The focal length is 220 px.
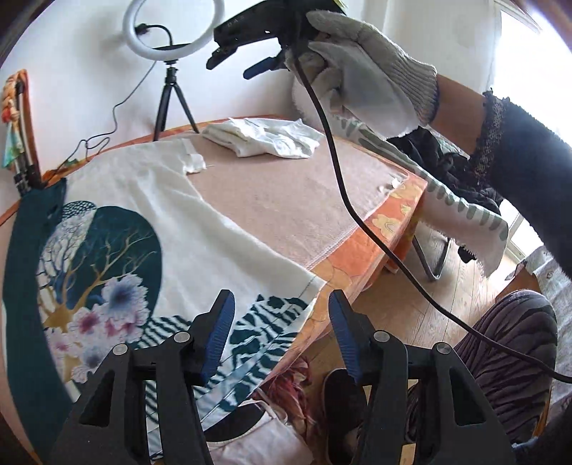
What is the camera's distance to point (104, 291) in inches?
6.24

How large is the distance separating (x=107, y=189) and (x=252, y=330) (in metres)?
0.330

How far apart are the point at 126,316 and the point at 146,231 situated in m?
0.111

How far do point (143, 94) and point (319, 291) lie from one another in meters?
0.634

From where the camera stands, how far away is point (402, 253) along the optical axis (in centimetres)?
67.3

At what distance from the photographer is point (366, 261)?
0.246 metres

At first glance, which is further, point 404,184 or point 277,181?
point 404,184

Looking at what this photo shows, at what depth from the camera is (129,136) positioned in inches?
17.95

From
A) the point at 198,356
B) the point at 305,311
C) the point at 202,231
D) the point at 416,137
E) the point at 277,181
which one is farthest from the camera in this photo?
the point at 416,137

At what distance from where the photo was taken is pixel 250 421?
0.331 m

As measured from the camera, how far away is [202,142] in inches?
17.54

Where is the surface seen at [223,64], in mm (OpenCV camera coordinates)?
(-185, -542, 518)

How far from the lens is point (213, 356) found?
2.83 inches

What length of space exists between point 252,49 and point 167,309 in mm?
791

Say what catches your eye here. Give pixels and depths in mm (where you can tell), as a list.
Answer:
- worktop (271, 200): 305 mm
- black cable (343, 186)

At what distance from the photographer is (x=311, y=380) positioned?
17.27 inches

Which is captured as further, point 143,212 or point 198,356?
point 143,212

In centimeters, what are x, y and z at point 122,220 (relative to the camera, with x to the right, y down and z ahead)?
(-20.7, -2.2, 23.1)
